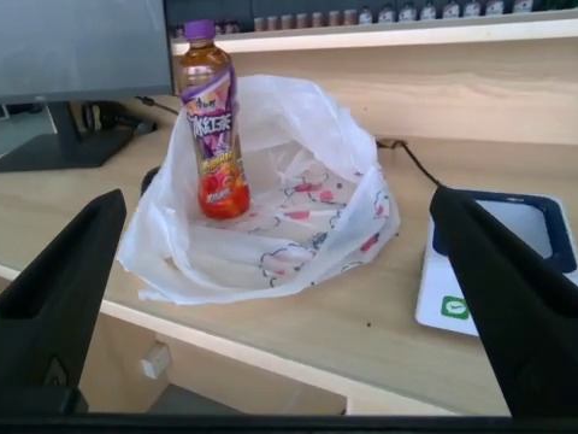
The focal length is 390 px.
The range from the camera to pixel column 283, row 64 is 72.0 cm.
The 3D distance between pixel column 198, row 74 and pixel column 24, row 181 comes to 43.6 cm.
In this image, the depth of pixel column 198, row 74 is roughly 40.9 cm.
